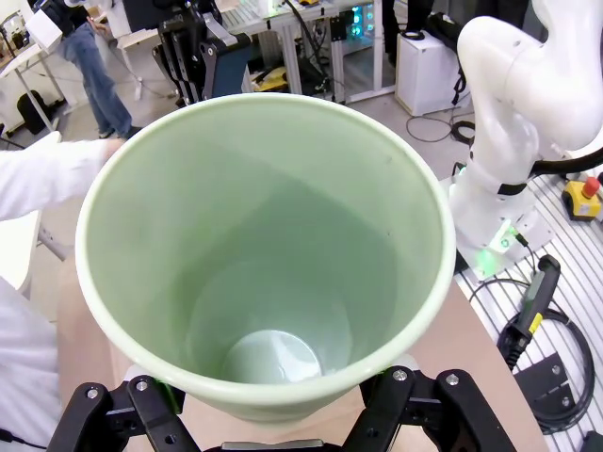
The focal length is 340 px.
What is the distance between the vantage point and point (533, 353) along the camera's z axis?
47.1cm

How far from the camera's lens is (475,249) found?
0.597 meters

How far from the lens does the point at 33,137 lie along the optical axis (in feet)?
8.507

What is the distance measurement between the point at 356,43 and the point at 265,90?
1239 millimetres

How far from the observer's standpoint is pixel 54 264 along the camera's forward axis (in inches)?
64.96

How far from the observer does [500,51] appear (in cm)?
34.7

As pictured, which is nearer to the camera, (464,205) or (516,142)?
(516,142)

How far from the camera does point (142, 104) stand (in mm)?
2561

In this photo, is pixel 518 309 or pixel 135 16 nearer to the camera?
pixel 135 16

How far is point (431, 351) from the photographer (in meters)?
0.380

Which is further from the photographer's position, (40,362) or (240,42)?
(40,362)

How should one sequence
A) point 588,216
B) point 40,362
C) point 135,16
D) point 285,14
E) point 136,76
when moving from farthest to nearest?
1. point 136,76
2. point 285,14
3. point 588,216
4. point 40,362
5. point 135,16

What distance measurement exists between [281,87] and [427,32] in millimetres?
953

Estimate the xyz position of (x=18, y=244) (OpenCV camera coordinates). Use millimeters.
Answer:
(-635, 25, 603)

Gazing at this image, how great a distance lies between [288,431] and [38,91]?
12.575ft

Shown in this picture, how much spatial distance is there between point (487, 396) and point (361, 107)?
6.807 feet

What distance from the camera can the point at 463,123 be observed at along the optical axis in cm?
193.1

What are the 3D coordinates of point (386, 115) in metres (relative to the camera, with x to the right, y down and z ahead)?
(0.593, -0.762, 2.061)

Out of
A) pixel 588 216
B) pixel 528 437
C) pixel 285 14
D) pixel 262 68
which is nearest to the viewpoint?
pixel 528 437

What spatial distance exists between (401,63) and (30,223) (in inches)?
79.01

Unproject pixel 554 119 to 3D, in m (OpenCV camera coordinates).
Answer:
(0.299, -0.132, 0.296)

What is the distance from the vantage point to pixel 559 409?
1.289 feet

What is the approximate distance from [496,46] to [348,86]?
204.4 centimetres
